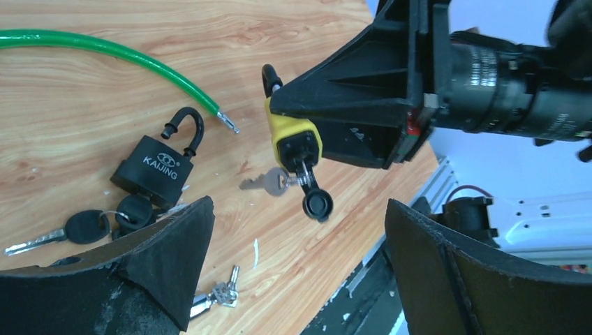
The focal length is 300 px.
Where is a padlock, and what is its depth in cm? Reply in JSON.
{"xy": [151, 174], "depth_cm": 26.0}
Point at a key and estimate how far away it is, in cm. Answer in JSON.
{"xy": [87, 227], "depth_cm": 23.8}
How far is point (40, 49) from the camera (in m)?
0.253
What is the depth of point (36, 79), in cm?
24.6
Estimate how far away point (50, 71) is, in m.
0.253
